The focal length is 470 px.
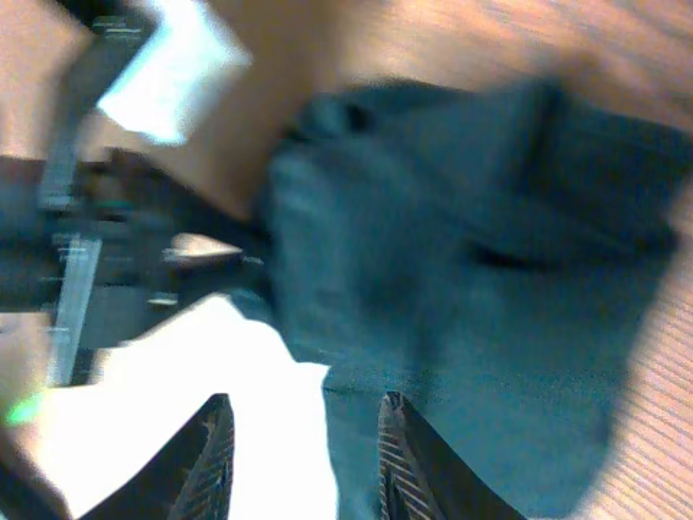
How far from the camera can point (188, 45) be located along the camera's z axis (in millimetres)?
138

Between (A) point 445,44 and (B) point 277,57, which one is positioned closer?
(A) point 445,44

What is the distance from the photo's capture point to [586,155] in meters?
0.192

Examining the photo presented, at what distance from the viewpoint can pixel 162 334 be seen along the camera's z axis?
0.271 metres

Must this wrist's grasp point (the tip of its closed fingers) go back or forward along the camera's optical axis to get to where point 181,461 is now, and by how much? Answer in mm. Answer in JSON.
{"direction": "back", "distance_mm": 31}

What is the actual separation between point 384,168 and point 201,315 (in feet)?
0.441

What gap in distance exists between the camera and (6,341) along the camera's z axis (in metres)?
0.314

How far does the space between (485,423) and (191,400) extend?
0.165m

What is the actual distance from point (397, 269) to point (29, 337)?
267mm

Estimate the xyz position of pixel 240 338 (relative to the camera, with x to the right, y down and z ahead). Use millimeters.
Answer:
(-59, 44, 256)

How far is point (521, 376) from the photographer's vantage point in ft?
0.651

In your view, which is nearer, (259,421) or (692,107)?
(692,107)

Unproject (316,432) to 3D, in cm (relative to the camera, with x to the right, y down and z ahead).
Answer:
(-1.6, 9.2, 25.0)

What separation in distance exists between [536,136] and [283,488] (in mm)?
220

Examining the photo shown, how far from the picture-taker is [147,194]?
0.540 ft

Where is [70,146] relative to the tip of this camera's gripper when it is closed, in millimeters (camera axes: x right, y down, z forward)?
(-77, -69, 42)

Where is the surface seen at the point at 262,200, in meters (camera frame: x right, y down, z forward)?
(-0.043, -0.030, 0.236)

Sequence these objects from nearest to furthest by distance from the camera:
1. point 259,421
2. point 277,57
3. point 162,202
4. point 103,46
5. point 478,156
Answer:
point 103,46 → point 162,202 → point 478,156 → point 277,57 → point 259,421

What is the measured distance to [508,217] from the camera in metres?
0.193

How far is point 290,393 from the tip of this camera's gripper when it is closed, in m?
0.162

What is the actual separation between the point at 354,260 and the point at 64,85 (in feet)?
0.419

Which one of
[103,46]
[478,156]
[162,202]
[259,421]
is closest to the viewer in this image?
[103,46]

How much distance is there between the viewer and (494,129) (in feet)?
0.635

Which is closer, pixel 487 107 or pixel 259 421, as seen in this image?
pixel 487 107

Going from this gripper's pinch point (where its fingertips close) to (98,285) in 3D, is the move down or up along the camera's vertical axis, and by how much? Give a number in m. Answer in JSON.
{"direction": "up", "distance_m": 0.026}

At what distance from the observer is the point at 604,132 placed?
191 mm

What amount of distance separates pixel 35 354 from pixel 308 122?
0.251m
